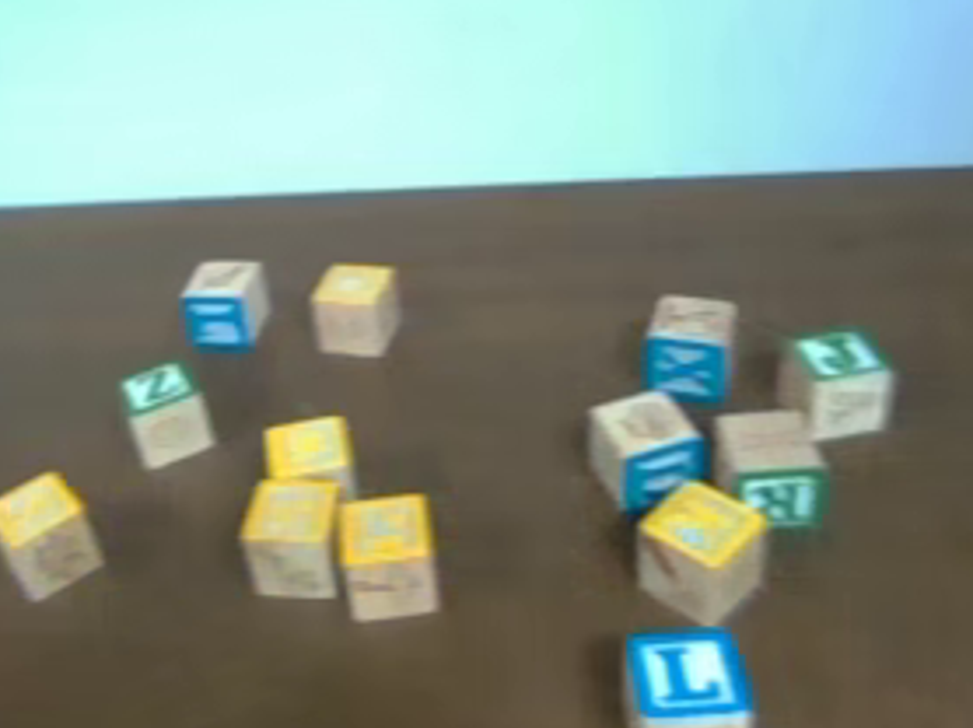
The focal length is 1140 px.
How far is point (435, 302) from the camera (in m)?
0.564
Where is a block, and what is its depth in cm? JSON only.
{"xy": [684, 663], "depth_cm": 33.8}
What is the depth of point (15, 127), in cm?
68.1
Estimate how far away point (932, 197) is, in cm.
57.5
